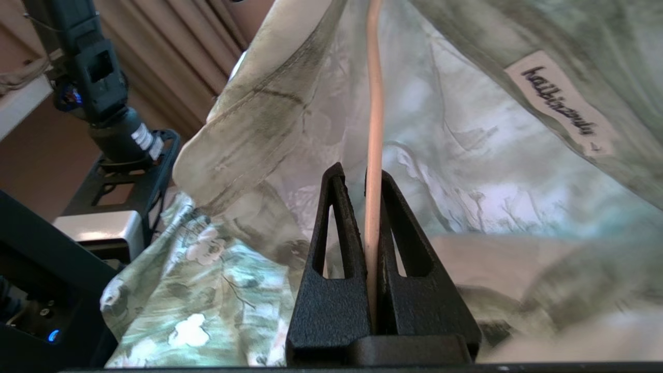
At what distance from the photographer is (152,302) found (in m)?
0.363

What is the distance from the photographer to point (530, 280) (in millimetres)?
233

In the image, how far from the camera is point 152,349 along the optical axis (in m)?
0.316

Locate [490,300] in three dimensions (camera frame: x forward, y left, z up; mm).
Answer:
(236, -110, -78)

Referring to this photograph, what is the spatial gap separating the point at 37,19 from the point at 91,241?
294mm

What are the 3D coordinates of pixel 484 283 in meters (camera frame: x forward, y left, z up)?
(0.242, -0.109, -0.068)

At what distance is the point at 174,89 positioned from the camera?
4.855ft

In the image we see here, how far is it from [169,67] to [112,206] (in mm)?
1088

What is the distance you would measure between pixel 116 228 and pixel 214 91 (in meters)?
1.125

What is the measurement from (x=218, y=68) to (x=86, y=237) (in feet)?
3.560

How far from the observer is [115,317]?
14.47 inches

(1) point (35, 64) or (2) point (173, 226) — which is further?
(1) point (35, 64)

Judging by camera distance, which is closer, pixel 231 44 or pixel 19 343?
pixel 19 343

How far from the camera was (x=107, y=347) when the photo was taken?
42.1 cm

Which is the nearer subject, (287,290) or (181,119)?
(287,290)

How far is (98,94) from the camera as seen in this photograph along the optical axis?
0.495m

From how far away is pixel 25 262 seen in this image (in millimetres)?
343

